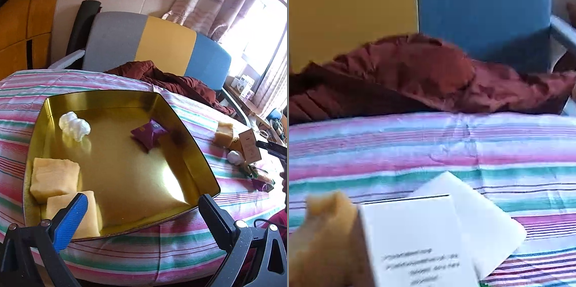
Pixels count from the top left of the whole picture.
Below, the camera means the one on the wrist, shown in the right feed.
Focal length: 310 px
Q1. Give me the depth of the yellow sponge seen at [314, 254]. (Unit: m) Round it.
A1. ~0.18 m

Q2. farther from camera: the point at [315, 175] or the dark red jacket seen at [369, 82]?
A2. The dark red jacket seen at [369, 82]

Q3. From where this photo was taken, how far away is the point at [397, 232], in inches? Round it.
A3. ~5 in

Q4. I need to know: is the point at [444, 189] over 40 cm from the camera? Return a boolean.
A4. False

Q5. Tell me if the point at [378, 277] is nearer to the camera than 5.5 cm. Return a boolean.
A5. False

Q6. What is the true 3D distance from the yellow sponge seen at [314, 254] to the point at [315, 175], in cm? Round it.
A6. ~15 cm

